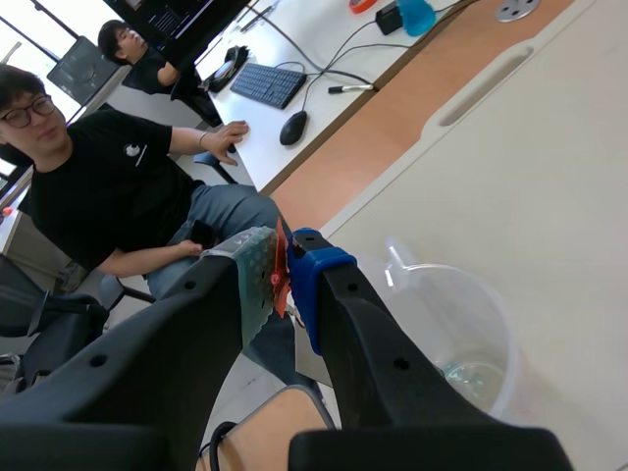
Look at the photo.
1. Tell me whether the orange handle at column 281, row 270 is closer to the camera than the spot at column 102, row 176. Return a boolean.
true
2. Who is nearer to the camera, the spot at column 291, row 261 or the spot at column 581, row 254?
spot at column 291, row 261
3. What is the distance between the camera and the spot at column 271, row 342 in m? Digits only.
1.199
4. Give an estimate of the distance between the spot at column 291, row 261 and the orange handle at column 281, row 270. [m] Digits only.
0.009
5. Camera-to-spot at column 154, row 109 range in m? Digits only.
3.012
